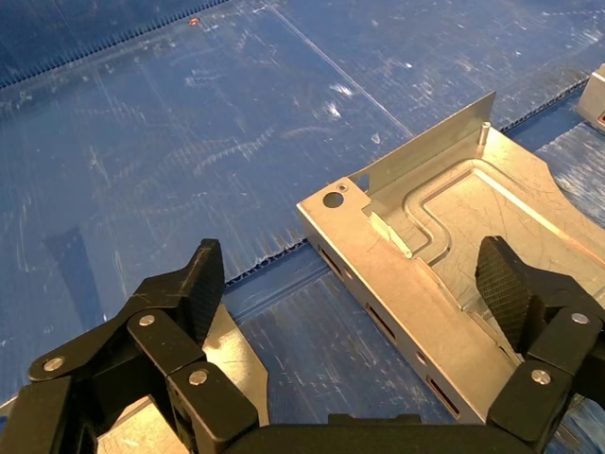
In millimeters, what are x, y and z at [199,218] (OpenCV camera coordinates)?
(-50, -4, 205)

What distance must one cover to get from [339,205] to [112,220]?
0.119m

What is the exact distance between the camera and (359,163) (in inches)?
8.33

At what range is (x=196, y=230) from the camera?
7.90 inches

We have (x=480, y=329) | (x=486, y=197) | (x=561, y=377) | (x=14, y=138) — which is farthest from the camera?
(x=14, y=138)

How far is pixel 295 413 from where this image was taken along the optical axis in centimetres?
14.3

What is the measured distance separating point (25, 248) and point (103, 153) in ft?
0.223

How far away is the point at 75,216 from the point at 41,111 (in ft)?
0.354

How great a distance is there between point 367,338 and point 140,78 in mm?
239

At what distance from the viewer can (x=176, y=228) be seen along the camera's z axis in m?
0.204

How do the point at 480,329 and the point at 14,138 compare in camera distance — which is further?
the point at 14,138

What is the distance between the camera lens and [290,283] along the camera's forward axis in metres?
0.175

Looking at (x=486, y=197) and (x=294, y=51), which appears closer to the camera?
(x=486, y=197)

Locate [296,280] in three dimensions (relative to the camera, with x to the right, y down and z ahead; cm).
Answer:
(-0.2, 2.3, 17.6)

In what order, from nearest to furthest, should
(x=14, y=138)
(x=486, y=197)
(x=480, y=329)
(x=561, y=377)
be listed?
(x=561, y=377), (x=480, y=329), (x=486, y=197), (x=14, y=138)

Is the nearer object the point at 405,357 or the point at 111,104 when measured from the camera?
the point at 405,357

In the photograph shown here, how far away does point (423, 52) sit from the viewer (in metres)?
0.266

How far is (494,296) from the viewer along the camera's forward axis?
5.45 inches

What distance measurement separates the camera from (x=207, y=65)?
289 millimetres

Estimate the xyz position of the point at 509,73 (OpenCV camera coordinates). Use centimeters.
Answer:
(12.4, -9.2, 24.0)

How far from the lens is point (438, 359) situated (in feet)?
0.406

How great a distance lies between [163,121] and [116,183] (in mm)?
51

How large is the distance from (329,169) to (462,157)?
0.067 meters
